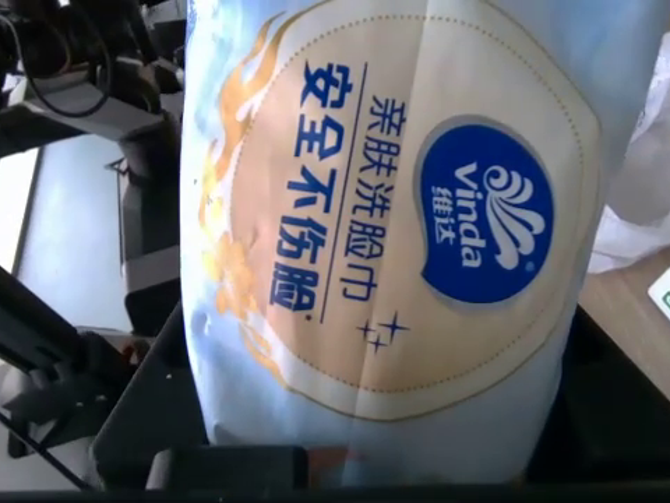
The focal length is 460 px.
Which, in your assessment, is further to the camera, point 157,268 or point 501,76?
point 157,268

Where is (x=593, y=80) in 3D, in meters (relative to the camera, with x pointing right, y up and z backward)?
(0.036, 0.023, -0.063)

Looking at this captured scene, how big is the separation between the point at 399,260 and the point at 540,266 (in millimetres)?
21

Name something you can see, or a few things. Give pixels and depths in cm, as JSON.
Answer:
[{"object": "pack", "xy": [392, 210], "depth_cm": 6.2}]

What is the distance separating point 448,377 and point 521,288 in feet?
0.054

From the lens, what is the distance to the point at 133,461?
0.067 m

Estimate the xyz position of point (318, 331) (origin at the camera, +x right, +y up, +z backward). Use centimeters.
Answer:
(-0.2, -1.1, -6.5)

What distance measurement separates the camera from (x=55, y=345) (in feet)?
1.132

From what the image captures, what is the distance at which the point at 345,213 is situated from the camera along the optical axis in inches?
2.46

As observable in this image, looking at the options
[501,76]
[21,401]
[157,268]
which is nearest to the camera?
[501,76]

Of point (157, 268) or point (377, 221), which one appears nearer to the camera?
point (377, 221)

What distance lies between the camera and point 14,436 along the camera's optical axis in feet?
1.322

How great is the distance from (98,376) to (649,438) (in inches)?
16.01

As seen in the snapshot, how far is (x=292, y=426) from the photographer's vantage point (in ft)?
0.222

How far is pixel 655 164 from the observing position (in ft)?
1.812

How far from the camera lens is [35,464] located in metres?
0.396

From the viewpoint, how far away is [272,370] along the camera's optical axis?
67 mm
